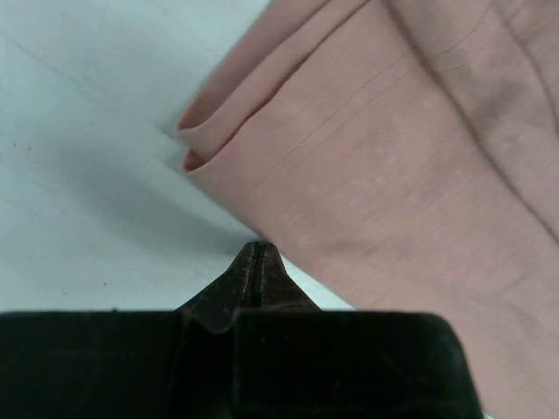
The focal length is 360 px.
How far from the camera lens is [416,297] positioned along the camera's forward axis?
168 millimetres

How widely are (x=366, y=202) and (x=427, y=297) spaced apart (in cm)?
6.2

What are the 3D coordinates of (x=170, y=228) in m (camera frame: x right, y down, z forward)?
(-0.043, 0.008, 0.141)

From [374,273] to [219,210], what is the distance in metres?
0.074

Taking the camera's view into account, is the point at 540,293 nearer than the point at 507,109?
No

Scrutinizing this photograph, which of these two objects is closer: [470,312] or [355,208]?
[355,208]

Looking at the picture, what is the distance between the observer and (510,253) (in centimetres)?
15.9

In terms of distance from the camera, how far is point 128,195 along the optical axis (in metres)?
0.133

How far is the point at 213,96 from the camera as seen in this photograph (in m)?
0.118

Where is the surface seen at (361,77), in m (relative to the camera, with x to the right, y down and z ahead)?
(0.027, -0.043, 0.117)

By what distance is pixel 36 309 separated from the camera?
156 millimetres

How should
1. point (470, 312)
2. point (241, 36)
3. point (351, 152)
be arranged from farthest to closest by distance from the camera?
point (470, 312)
point (351, 152)
point (241, 36)

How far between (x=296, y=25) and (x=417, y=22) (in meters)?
0.036

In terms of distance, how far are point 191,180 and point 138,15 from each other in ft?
0.180

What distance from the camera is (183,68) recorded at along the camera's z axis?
0.113 m

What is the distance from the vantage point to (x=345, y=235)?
0.148 m

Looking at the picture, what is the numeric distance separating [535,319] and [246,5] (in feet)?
0.656

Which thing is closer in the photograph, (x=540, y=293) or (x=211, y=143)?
(x=211, y=143)

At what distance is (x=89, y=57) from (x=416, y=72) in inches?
4.11

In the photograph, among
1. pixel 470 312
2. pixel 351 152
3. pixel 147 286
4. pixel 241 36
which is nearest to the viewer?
pixel 241 36

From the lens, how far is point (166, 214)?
13.9 cm

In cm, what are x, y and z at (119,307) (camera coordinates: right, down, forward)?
(-7.2, 4.4, 16.0)

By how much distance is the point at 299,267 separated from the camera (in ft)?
0.509
